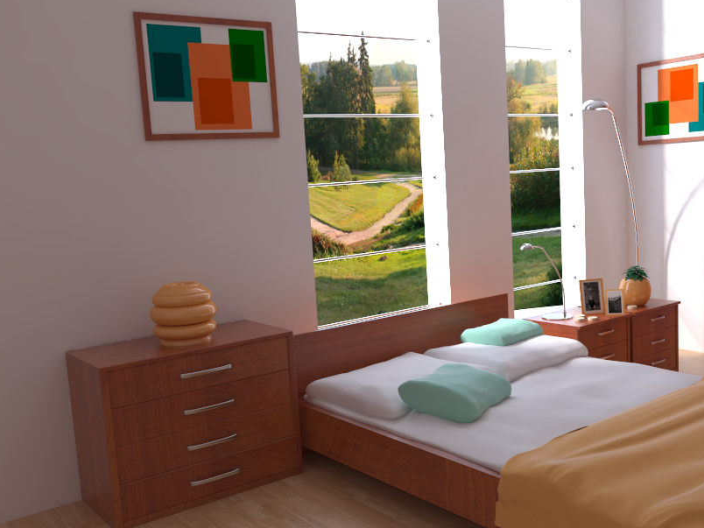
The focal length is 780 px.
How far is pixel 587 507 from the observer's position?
2.14m

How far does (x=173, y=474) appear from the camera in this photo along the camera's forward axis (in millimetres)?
2955

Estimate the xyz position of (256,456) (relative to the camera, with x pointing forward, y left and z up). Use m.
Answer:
(3.17, 0.39, -0.79)

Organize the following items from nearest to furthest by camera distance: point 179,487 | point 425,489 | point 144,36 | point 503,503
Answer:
point 503,503 < point 425,489 < point 179,487 < point 144,36

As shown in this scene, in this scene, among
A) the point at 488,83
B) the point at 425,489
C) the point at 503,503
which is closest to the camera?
the point at 503,503

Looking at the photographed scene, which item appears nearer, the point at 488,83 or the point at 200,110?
the point at 200,110

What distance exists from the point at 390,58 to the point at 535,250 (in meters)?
2.13

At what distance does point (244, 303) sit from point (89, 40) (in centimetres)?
128

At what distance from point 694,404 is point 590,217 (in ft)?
7.70

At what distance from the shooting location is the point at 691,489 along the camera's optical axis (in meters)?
2.14

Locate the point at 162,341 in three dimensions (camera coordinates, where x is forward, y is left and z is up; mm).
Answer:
(3099, 757, -312)

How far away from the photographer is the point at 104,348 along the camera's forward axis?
10.2 feet

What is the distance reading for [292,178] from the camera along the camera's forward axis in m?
3.67

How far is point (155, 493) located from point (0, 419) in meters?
0.66

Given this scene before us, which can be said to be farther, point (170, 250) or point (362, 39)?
point (362, 39)

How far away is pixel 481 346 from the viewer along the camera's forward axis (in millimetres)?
3745

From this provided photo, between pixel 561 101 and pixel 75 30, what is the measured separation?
3124 mm

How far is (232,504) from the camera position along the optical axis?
9.89 ft

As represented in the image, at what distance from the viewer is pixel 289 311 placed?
370 centimetres

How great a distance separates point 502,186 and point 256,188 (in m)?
1.62

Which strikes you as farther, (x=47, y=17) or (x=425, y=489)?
(x=47, y=17)

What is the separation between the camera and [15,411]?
299cm

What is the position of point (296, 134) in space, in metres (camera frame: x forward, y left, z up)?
(3.67, 0.26, 0.61)
